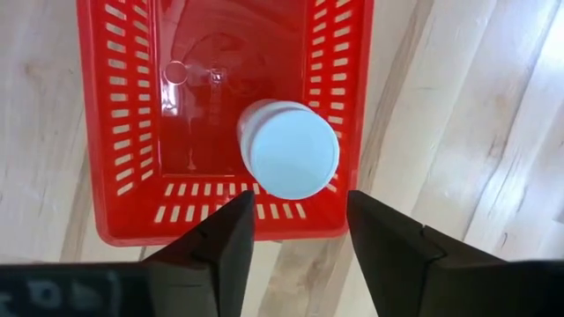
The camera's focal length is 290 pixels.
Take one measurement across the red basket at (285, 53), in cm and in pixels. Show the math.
Actual size ≈ 11.5 cm
Opposite edges: (87, 122), (361, 122)
Size in the image = 361 - 87 = 274 px
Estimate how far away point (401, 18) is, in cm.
18.1
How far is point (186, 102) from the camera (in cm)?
16.6
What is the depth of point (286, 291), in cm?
20.8
